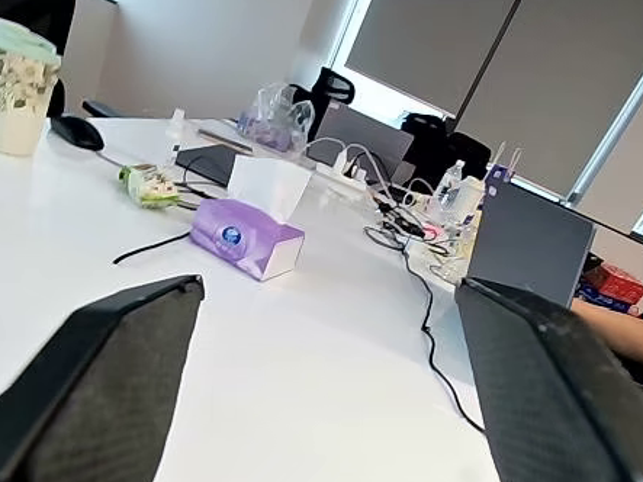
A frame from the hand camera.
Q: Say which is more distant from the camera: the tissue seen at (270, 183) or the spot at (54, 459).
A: tissue seen at (270, 183)
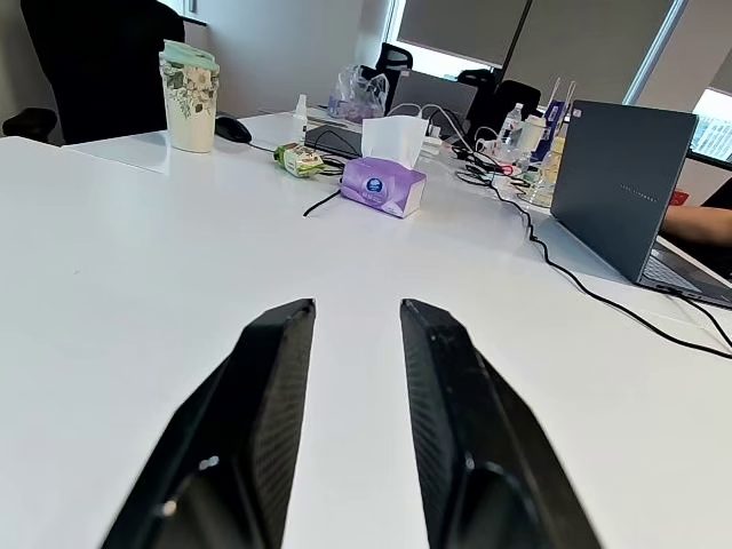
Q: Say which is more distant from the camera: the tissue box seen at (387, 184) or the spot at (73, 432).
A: tissue box seen at (387, 184)
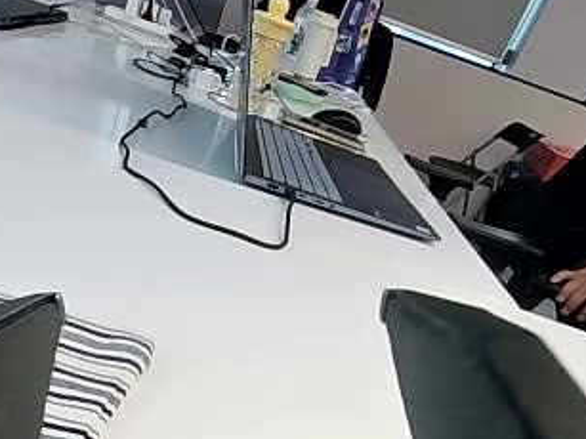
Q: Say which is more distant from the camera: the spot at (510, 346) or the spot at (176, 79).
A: spot at (176, 79)
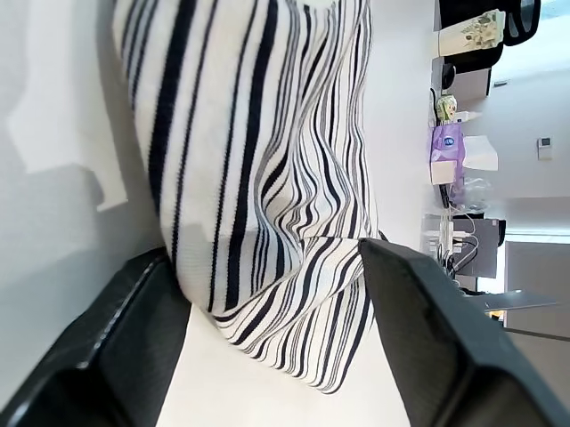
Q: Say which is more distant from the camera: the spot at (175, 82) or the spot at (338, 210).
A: spot at (338, 210)
